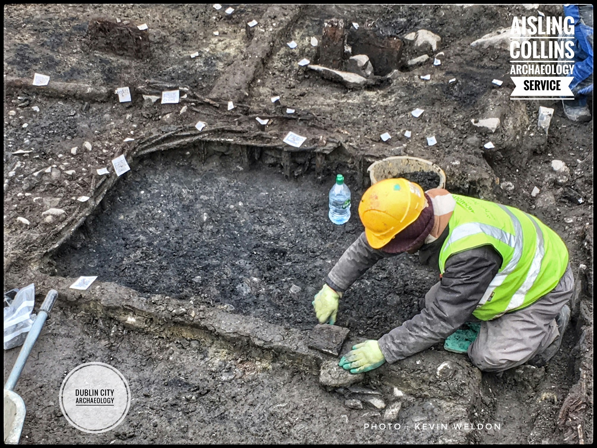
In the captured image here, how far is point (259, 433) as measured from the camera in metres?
3.15

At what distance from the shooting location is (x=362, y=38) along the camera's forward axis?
679 cm

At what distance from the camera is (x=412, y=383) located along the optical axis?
321 cm

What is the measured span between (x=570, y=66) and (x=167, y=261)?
15.2 feet

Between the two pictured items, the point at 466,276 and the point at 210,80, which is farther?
the point at 210,80

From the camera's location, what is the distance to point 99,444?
309 centimetres

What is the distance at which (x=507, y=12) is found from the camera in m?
6.90

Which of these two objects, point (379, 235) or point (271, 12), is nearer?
point (379, 235)

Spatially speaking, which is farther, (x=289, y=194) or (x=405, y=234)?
(x=289, y=194)

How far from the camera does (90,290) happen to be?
3.76m

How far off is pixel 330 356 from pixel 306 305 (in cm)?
71

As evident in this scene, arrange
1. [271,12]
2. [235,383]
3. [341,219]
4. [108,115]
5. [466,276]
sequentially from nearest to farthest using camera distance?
[466,276] < [235,383] < [341,219] < [108,115] < [271,12]

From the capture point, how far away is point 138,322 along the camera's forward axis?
367cm

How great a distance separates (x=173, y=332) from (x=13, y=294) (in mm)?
1221

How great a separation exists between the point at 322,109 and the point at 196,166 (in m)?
1.49

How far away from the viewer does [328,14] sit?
24.9ft

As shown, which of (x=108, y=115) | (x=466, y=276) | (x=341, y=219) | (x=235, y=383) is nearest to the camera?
(x=466, y=276)

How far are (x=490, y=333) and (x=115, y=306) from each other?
97.0 inches

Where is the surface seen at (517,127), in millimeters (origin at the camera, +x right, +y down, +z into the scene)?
(2137, -945, 5227)

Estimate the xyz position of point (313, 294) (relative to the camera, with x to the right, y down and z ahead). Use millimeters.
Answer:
(113, 536, 4043)

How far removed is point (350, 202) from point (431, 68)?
2.41 m

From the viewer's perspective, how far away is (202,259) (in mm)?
4359

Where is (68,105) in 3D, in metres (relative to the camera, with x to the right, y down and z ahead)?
(-2.51, -1.29, 5.82)
